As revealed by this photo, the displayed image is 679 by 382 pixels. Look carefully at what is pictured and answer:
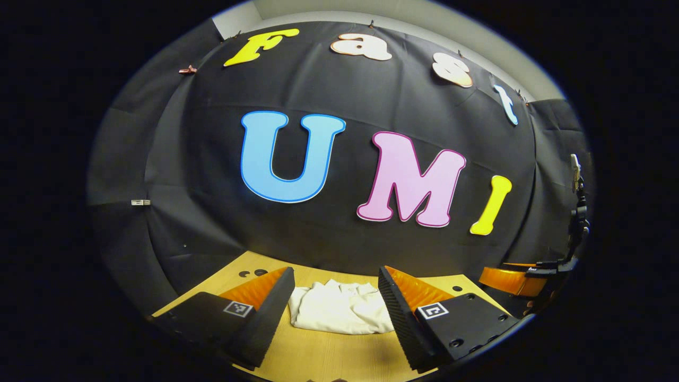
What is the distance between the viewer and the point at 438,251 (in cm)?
53.1

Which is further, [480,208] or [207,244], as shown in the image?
[207,244]

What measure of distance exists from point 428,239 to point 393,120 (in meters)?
0.456

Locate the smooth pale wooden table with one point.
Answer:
[328, 358]

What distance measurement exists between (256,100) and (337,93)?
267 mm

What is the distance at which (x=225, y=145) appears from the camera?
18.09 inches

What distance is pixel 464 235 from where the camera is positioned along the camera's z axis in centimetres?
50.4

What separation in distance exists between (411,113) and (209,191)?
0.767 m

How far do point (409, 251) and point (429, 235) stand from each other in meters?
0.098

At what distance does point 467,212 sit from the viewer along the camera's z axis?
0.478 m

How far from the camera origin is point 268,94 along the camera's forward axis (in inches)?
16.84

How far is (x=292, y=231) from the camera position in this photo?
1.798 feet

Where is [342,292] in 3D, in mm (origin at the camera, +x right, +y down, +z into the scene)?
(11, 363, 473)

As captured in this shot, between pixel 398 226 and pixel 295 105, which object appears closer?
pixel 295 105

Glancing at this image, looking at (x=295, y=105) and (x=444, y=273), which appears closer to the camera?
(x=295, y=105)

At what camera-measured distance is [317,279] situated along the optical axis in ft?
1.804

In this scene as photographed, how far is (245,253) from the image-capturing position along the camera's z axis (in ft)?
1.958

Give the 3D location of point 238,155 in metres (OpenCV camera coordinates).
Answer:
(-0.326, -0.145, 0.468)
